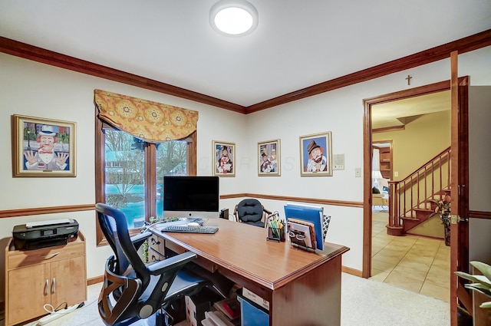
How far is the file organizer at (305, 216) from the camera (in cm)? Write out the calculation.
Edge pixels: (315, 206), (315, 249)
Real size ~ 27.7 cm
Size in the image = 249 - 206 = 43 px
Focal length ~ 220 px
Depth = focal length * real size / size in the image = 220 * 27.7 / 43 = 141.7 cm
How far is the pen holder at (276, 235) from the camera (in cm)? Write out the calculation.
Edge pixels: (267, 234), (284, 234)
Real size ~ 13.2 cm
Size in the image = 284 - 267 = 17 px
Depth = focal length * real size / size in the image = 220 * 13.2 / 17 = 170.8 cm
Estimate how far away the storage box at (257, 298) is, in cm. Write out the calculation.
Edge pixels: (241, 290), (269, 306)
Real size ~ 18.8 cm
Size in the image = sqrt((269 - 241)**2 + (306 - 290)**2) = 32 px
Depth = focal length * real size / size in the image = 220 * 18.8 / 32 = 129.2 cm
